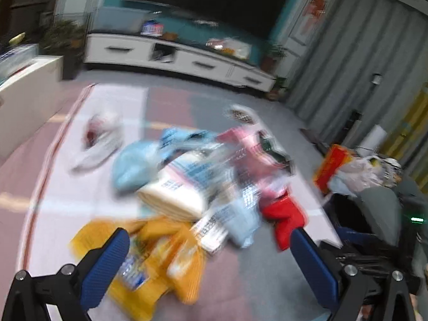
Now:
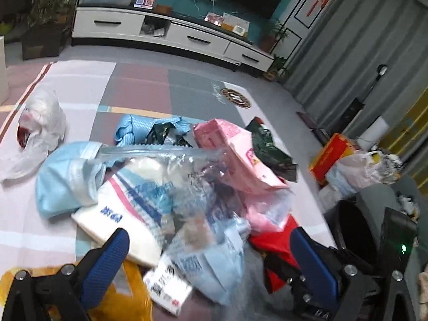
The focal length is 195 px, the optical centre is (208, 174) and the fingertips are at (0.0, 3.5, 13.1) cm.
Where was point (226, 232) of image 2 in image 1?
[245, 194]
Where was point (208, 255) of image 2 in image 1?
[236, 205]
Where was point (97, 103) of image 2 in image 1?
[137, 118]
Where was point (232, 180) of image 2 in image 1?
[247, 163]
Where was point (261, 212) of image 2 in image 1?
[266, 185]
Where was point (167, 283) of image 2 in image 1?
[210, 229]
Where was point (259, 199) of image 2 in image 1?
[264, 176]
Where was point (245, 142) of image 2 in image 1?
[253, 140]
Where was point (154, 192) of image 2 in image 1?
[200, 169]
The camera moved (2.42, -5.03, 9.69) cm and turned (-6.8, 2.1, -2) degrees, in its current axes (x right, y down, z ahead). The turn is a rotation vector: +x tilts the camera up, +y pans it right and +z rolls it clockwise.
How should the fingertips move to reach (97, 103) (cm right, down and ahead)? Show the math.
Same point in image 1: (137, 118)
Lens distortion: too large to triangulate
Depth by eye: about 25.8 cm
Right of the camera: about -17.6 cm
Down from the camera: about -11.3 cm
From the fingertips = (right, down, depth) - fingertips = (-17.6, -11.3, 25.8) - (0.0, 3.5, 13.1) = (-17.6, -14.8, 12.7) cm
Between the fingers? no
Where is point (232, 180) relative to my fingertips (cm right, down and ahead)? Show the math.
Same point in image 1: (247, 163)
Lens distortion: small
Without the rotation = (247, 163) rotated by (6.8, -2.1, 2) degrees = (241, 141)
Disparity in y = 141 - 180 = -39 px
Pixels from centre = 141 - 174 = -33 px
Depth = (focal length * move down - pixels from centre * move ahead) / disparity = (195 * (-5.03) - (-33) * 9.69) / (-39) = (-980.85 - (-319.77)) / (-39) = -661.08 / (-39) = 17.0 cm
Right of the camera = (x - centre x) * depth / focal length = (232 - 208) * 17.0 / 195 = 2.1 cm
Down from the camera = (y - centre y) * depth / focal length = (180 - 174) * 17.0 / 195 = 0.5 cm
From the fingertips = (right, down, depth) - fingertips = (2.1, 0.5, 17.0) - (0.0, 3.5, 13.1) = (2.1, -3.0, 3.9) cm
Between the fingers? no
